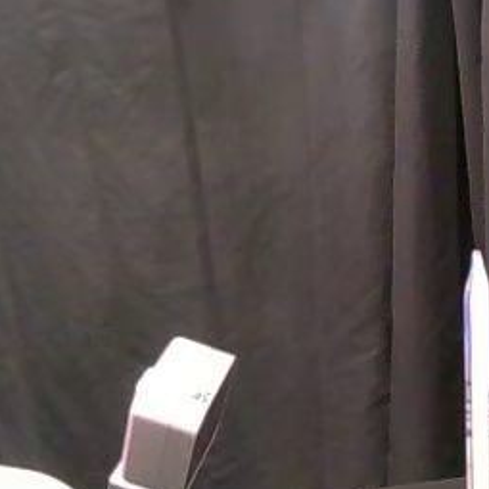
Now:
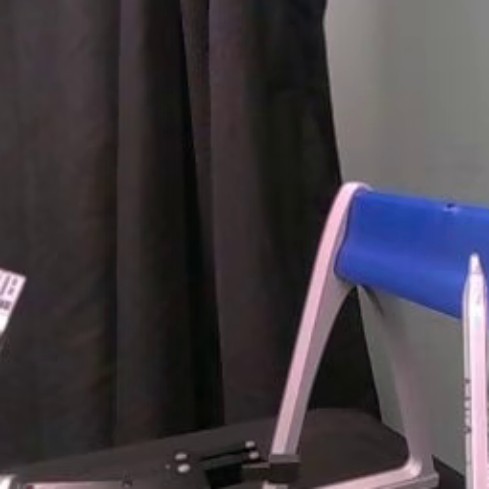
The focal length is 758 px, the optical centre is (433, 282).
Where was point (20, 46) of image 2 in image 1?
[308, 74]
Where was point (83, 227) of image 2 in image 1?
[362, 248]
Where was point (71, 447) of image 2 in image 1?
[350, 465]
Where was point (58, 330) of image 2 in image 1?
[339, 349]
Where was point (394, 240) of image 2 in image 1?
out of view
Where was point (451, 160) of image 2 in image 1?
out of view
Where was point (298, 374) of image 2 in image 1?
out of view
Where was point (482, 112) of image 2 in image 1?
out of view
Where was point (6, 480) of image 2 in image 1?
out of view
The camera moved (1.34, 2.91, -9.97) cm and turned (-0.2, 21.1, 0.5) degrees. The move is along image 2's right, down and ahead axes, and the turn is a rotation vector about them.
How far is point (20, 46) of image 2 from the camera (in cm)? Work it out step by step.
In image 1: (308, 74)
Lens distortion: too large to triangulate
Estimated depth ≈ 109.8 cm
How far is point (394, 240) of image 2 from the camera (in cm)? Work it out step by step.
In image 1: out of view, so can't triangulate
Estimated depth ≈ 53.1 cm
